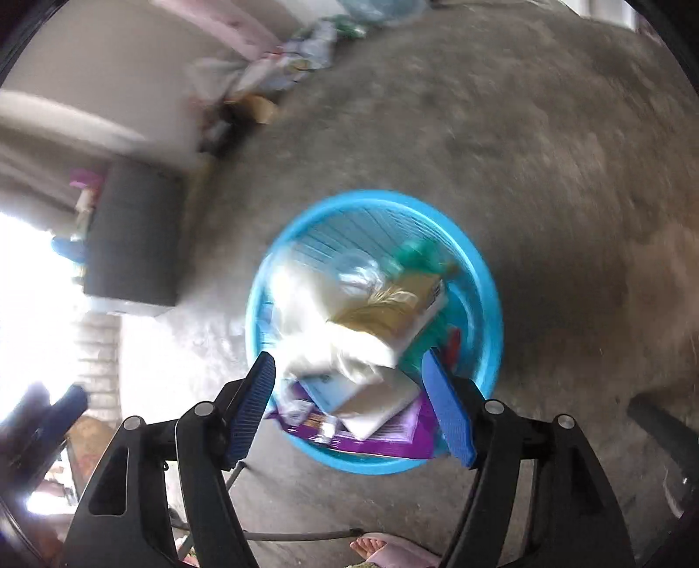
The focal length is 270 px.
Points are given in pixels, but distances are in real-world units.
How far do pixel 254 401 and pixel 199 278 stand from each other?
2.635 ft

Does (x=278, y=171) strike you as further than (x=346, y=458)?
Yes

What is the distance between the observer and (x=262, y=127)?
0.718 m

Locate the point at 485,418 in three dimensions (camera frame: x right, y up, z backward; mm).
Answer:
(42, -39, -67)

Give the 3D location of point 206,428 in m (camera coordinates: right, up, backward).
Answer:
(-0.041, -0.041, -0.063)

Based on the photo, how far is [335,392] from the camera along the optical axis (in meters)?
0.181

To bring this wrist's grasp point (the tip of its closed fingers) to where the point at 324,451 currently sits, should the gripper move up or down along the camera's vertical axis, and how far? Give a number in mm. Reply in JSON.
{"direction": "down", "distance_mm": 107}

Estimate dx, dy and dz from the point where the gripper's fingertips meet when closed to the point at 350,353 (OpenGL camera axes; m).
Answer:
(0.001, -0.002, -0.029)

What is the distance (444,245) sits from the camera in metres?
0.170

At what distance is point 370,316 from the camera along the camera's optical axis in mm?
152

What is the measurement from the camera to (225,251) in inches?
27.32

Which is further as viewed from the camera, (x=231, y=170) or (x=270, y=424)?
(x=231, y=170)

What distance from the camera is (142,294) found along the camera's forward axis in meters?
0.762

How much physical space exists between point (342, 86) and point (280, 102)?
25.7 cm

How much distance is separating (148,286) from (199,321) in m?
0.302

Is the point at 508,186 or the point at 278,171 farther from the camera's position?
the point at 278,171

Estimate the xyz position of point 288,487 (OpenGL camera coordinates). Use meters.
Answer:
(-0.131, -0.448, -0.476)

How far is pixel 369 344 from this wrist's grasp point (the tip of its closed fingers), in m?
0.018

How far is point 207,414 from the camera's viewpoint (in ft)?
0.219

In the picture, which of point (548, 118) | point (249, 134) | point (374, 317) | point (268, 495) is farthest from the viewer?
point (249, 134)

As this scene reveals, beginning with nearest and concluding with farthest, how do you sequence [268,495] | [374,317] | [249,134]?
[374,317], [268,495], [249,134]

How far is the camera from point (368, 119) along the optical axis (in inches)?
19.39

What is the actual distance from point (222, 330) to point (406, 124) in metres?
0.650

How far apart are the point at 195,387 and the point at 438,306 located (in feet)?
2.716

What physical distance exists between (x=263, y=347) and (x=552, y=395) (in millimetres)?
368

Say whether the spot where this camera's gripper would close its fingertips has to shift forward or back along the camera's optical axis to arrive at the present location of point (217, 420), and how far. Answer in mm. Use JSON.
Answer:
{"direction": "back", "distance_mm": 62}

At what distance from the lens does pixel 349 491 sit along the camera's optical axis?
39.9cm
